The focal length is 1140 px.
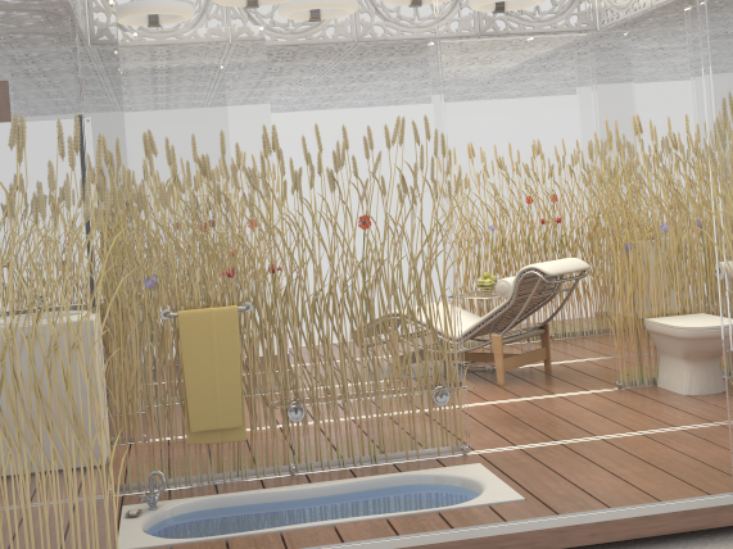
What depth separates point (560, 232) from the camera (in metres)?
9.75

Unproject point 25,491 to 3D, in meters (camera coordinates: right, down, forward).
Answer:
(-1.24, 0.79, 4.20)

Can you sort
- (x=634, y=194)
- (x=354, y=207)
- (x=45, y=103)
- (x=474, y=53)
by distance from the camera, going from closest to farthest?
(x=45, y=103)
(x=354, y=207)
(x=634, y=194)
(x=474, y=53)

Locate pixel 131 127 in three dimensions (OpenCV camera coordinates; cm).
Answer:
(-112, -70, 542)

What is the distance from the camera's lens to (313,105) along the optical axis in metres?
5.57

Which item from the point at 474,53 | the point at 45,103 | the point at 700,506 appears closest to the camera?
the point at 45,103

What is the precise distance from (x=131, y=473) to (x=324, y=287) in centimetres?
127

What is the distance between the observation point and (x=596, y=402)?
22.7 ft

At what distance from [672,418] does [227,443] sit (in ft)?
8.02

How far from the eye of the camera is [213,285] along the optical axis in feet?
18.1

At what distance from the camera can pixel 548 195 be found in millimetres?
9711

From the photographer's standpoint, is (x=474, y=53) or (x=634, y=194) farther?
(x=474, y=53)

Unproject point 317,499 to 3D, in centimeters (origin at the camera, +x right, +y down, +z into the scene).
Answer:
(-23, 104, 534)

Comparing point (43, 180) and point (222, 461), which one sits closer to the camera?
point (43, 180)

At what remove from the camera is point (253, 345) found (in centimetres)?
558

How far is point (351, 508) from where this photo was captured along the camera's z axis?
202 inches

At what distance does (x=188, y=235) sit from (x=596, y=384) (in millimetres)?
3246

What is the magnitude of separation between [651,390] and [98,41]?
398 cm

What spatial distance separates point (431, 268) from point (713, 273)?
2491mm

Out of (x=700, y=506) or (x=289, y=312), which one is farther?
(x=289, y=312)

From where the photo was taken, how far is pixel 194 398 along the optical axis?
5455 mm

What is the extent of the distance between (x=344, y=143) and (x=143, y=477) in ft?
6.18

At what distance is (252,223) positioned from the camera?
5.54 m
